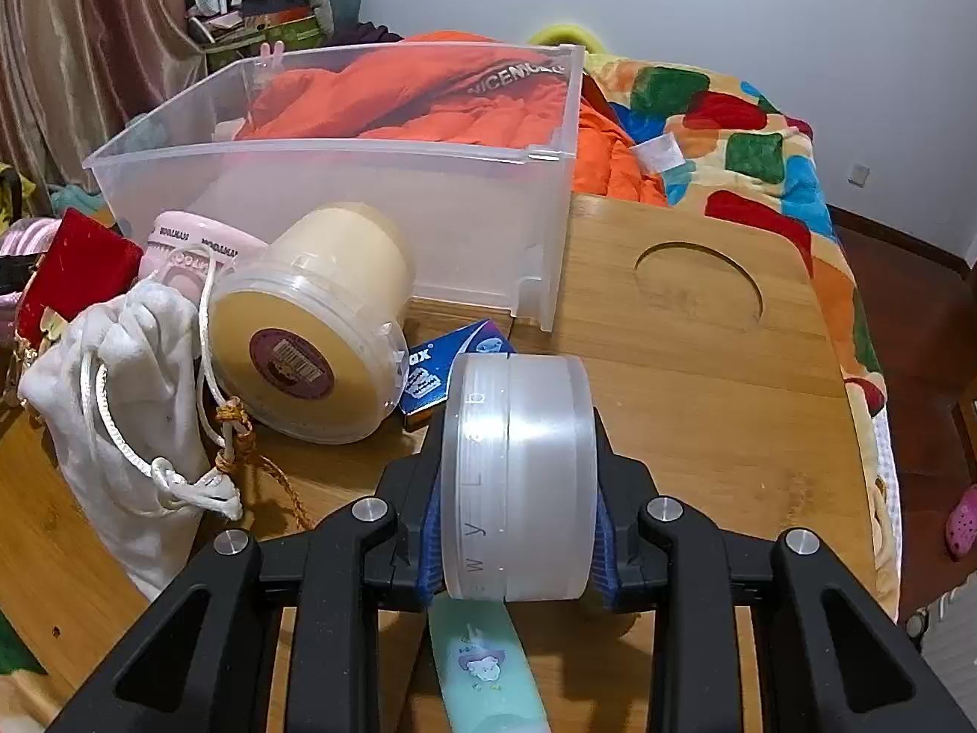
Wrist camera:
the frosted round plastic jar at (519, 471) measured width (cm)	3.0
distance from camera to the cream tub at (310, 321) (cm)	11.1
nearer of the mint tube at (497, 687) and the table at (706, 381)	mint tube
